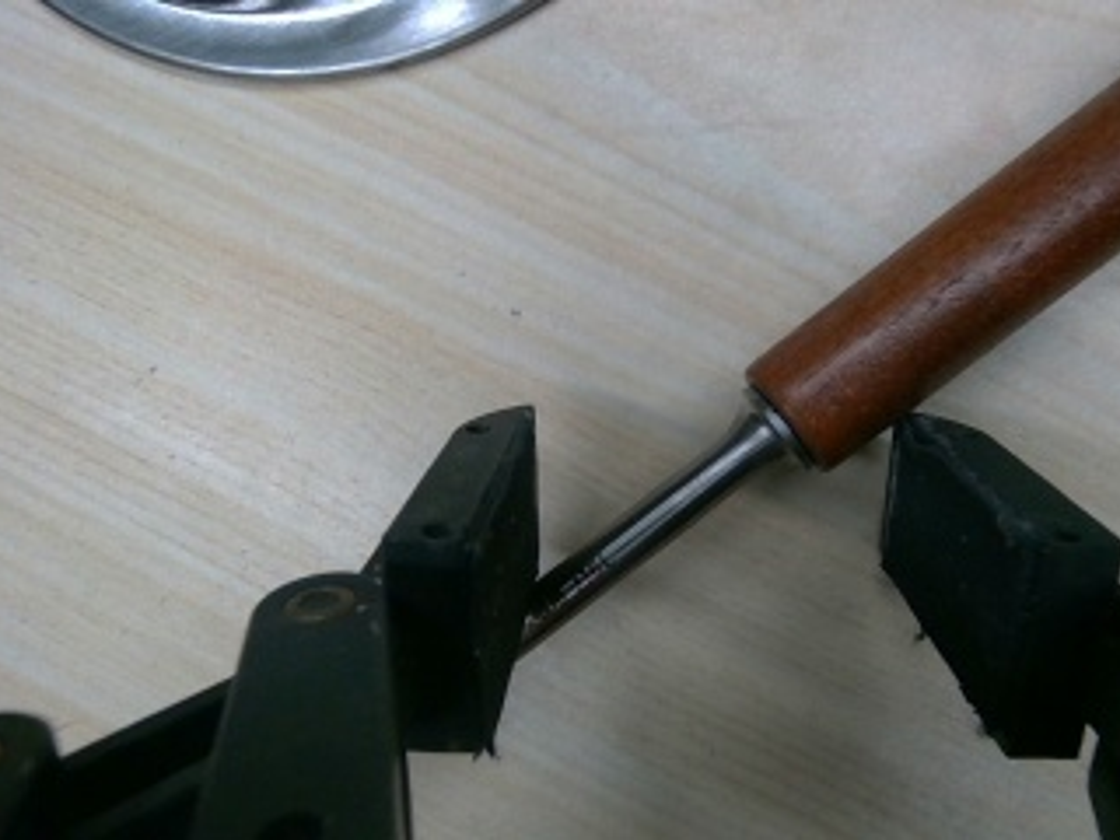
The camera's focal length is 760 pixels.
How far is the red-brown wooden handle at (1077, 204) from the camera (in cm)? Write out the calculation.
Actual size ≈ 1.4 cm
Opposite edges: (1036, 149), (1114, 252)
Apparent size = sqrt((1114 - 1036)^2 + (252 - 149)^2) = 129 px
Depth = focal length * actual size / apparent size = 760 * 1.4 / 129 = 8.2 cm
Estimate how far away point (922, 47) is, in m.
0.112
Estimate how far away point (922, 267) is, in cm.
8.5
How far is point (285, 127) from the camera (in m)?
0.121
